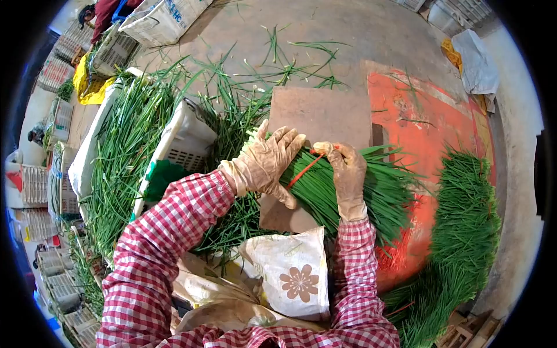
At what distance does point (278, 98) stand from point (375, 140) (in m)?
0.348

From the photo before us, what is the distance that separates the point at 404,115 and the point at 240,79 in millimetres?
794

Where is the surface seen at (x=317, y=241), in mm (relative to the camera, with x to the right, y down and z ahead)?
(69, 113, 283)

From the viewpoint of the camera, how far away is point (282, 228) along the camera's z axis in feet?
1.362

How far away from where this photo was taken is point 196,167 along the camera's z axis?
610 millimetres

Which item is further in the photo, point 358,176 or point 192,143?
point 192,143

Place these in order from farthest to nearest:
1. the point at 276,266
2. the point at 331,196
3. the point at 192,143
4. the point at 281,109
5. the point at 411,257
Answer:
the point at 411,257, the point at 192,143, the point at 281,109, the point at 331,196, the point at 276,266

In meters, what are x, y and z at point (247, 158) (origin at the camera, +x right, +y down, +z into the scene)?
(-0.050, -0.030, 0.307)

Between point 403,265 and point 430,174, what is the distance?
45.0 centimetres

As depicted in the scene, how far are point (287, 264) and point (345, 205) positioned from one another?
5.54 inches

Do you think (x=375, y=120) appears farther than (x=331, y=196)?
Yes

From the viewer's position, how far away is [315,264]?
0.250 metres

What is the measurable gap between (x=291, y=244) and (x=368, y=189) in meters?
0.201

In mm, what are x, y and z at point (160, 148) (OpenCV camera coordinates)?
(-287, -67, 366)

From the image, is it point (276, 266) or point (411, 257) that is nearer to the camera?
point (276, 266)

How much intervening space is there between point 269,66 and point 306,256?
0.793 m

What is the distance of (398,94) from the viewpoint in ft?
2.145

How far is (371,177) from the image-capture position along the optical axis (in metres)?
0.351

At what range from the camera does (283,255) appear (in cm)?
27.5

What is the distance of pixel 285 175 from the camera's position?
1.126ft

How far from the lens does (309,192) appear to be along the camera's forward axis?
343mm

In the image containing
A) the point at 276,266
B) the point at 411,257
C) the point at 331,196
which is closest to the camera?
the point at 276,266

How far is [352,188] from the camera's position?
0.904ft
